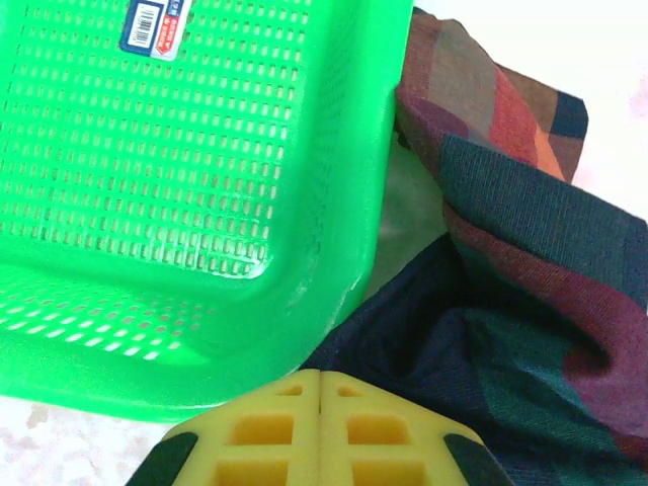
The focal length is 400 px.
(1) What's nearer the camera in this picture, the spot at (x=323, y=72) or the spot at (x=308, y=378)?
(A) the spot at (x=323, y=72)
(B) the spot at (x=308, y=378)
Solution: B
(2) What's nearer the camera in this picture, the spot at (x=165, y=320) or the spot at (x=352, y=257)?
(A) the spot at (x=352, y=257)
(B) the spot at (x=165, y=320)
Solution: A
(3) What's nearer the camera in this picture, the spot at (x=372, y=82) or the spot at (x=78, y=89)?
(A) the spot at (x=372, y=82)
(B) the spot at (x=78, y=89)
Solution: A
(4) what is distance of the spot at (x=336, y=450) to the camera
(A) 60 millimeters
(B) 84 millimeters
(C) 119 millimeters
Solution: A
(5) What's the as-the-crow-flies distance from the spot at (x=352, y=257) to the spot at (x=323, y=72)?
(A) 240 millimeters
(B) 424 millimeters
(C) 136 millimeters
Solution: C
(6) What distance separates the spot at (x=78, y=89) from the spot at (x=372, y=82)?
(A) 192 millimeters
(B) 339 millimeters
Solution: A
